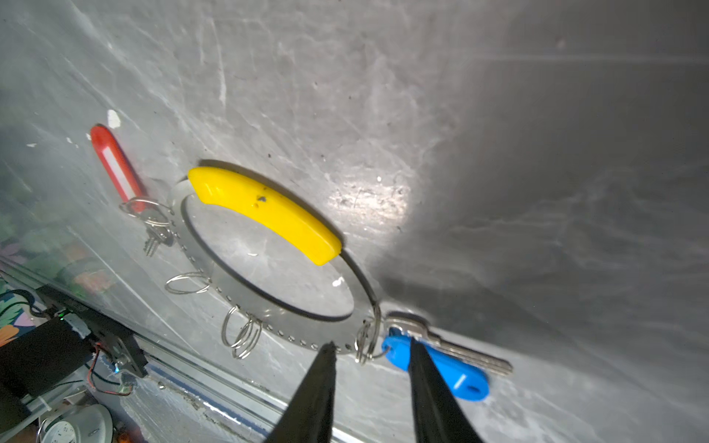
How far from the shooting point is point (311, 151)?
94 millimetres

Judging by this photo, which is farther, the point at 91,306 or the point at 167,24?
the point at 91,306

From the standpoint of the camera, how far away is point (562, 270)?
77 millimetres

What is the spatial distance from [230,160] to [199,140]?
1.8cm

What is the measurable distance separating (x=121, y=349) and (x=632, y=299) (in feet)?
1.36

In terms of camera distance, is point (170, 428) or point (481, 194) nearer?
point (481, 194)

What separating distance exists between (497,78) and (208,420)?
0.38 metres

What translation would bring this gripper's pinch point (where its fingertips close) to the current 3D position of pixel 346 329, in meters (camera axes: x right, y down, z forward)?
(-0.012, 0.006, 0.034)

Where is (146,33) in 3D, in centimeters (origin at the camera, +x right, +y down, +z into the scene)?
(-9.2, -6.9, 10.1)

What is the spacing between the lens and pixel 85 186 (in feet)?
0.58

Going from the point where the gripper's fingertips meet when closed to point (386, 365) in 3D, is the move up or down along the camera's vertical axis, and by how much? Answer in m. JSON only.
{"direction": "down", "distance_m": 0.023}

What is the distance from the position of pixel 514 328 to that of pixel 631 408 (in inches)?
1.80

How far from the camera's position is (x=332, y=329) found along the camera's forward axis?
0.434ft

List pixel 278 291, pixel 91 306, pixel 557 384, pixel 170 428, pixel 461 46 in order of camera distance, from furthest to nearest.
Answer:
pixel 170 428 → pixel 91 306 → pixel 278 291 → pixel 557 384 → pixel 461 46

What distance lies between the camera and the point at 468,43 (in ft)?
0.21

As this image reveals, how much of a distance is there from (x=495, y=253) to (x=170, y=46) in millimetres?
144

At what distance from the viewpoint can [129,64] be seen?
0.11 metres

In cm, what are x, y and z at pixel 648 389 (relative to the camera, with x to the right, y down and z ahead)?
(9.1, 5.5, 8.2)

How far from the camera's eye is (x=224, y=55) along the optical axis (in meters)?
0.09

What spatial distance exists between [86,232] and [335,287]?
0.795 ft

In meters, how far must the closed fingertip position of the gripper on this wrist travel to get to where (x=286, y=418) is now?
0.04

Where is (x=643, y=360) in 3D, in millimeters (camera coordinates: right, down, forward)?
(86, 44, 78)

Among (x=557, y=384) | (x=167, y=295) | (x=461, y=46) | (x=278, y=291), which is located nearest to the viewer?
(x=461, y=46)

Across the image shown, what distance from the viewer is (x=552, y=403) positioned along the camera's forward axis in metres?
0.10

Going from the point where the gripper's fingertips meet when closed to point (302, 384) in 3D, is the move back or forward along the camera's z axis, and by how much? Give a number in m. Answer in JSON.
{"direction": "back", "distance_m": 0.025}

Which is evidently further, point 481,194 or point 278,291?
point 278,291

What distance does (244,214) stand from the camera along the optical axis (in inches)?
4.62
